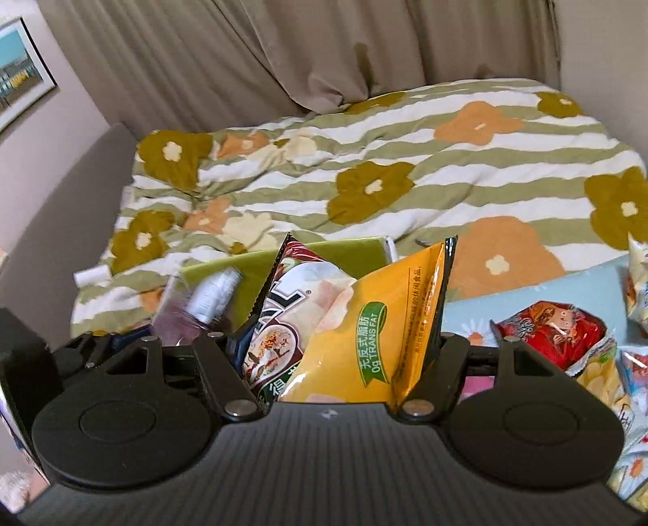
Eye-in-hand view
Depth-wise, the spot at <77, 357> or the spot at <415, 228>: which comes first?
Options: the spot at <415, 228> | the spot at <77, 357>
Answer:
the spot at <77, 357>
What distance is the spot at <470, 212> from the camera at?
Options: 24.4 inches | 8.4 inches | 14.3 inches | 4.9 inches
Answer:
24.4 inches
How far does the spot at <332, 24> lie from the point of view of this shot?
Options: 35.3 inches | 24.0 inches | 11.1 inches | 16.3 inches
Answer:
35.3 inches
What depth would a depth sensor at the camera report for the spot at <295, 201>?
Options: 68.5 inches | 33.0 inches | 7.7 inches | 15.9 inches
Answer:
33.0 inches
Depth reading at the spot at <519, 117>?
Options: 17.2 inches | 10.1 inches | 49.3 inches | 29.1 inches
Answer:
29.1 inches
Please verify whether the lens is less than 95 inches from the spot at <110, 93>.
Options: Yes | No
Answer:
Yes
